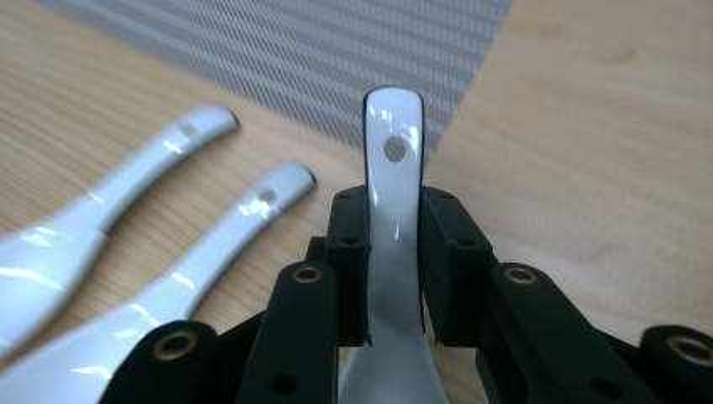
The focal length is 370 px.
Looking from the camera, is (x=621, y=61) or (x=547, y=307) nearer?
(x=547, y=307)

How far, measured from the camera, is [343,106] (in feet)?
0.54

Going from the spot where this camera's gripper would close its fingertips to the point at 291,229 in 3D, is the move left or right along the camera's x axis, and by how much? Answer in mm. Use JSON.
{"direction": "left", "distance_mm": 34}

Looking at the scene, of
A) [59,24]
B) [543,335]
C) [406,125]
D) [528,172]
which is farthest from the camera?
[59,24]

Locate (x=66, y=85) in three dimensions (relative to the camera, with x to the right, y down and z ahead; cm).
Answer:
(-14.3, -5.7, 17.9)

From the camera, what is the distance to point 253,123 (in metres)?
0.16

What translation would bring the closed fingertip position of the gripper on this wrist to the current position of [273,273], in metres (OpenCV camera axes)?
(-0.040, 0.020, 0.024)

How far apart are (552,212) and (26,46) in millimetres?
268

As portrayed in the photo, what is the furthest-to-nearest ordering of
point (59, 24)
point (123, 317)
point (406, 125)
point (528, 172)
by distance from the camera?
point (59, 24) > point (528, 172) > point (123, 317) > point (406, 125)

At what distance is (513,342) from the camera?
6.0 centimetres

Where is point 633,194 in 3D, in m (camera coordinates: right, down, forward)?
(0.108, -0.003, 0.142)

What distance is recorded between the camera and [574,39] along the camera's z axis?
0.17 meters

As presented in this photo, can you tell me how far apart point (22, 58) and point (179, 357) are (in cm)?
21.9

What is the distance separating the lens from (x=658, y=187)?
142 mm

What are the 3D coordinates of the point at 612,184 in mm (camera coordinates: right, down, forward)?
(102, -7, 144)

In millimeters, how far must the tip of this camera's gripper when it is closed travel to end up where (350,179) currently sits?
43

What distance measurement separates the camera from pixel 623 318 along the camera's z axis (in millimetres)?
124

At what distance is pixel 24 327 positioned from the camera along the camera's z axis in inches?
5.04

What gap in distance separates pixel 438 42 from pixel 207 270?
0.14 m

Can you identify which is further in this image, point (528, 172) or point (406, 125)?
point (528, 172)

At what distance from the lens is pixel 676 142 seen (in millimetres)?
149

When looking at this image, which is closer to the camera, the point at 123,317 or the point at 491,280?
the point at 491,280

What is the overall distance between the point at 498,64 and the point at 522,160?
0.05 metres

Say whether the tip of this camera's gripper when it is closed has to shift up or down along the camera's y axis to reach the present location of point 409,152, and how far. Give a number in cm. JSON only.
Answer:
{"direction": "up", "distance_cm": 2.0}

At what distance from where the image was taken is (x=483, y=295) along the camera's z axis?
0.249 feet

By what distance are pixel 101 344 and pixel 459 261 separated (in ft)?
0.41
